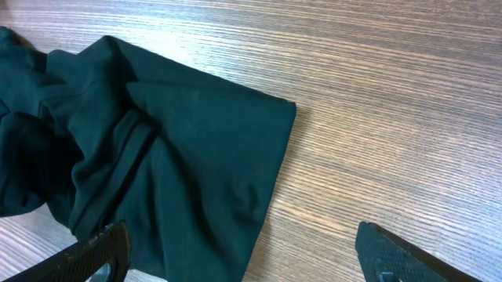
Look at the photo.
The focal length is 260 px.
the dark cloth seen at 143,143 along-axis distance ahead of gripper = 5.5 in
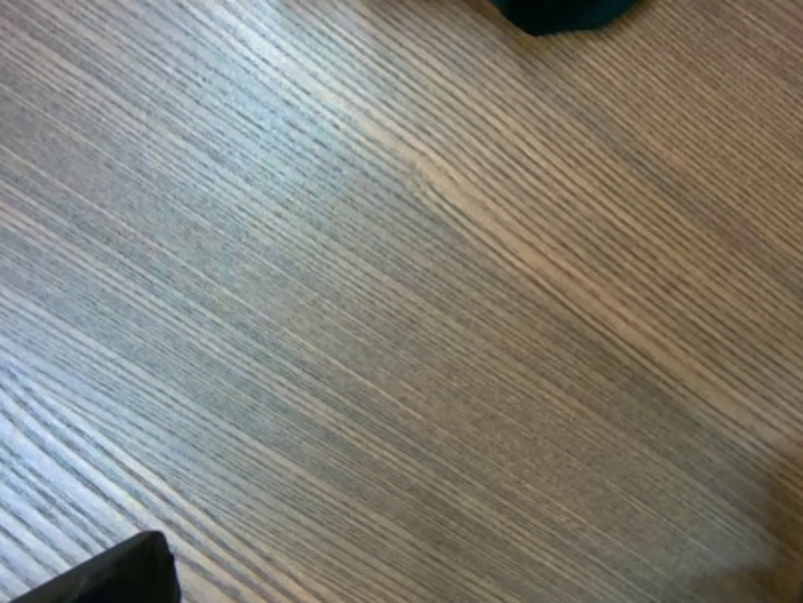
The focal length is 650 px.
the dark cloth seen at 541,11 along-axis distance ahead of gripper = 5.4 in
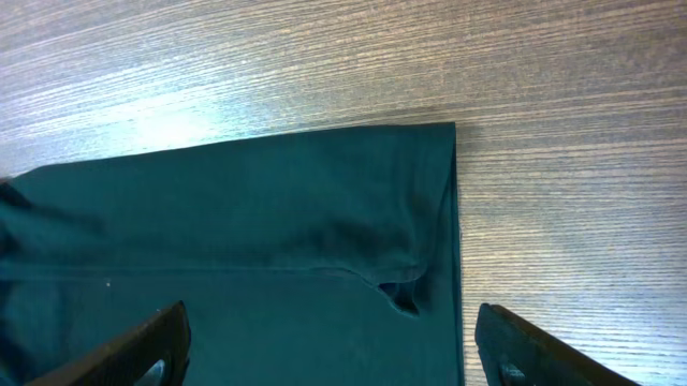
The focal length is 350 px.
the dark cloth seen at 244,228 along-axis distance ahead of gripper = 6.1 in
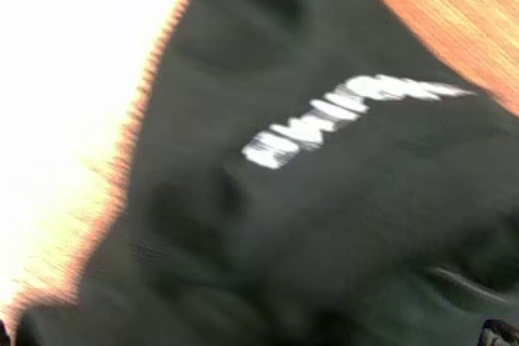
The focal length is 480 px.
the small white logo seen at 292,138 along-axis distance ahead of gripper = 3.5 in
